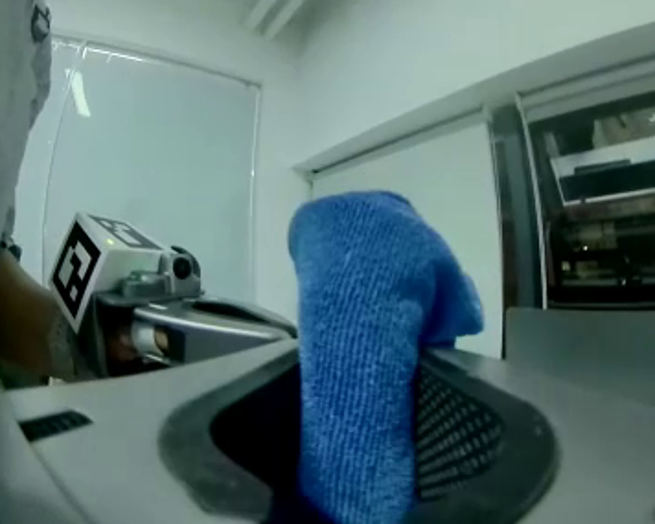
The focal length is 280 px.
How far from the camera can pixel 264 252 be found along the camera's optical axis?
1.759 metres

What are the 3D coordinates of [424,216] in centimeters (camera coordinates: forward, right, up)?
(116.3, 42.7, 19.6)

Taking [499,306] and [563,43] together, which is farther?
[499,306]

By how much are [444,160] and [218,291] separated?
1398 millimetres

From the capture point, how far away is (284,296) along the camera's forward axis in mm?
1827

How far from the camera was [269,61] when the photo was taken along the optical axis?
166.6cm

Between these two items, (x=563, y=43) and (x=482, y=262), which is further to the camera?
(x=482, y=262)

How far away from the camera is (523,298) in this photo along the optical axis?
0.912m

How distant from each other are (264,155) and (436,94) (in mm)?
1193

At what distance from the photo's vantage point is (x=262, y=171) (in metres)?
1.721

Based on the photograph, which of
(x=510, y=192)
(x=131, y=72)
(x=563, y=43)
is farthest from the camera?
(x=131, y=72)

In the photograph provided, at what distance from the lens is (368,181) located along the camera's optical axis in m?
1.435

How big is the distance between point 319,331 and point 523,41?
3.544ft

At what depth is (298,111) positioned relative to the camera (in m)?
1.783

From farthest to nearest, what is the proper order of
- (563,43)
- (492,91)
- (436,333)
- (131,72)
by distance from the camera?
1. (131,72)
2. (492,91)
3. (563,43)
4. (436,333)

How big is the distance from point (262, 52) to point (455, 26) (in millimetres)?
1442

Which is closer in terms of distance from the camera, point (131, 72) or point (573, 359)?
point (573, 359)

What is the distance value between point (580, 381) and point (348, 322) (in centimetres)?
85.3

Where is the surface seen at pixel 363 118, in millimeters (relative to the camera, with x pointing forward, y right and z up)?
(1239, 169, 709)

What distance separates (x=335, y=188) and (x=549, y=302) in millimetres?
1288

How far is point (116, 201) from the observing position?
128.1 centimetres

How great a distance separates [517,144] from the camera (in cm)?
85.3

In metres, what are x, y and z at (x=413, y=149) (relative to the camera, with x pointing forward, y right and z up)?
(1.184, 0.401, 0.523)
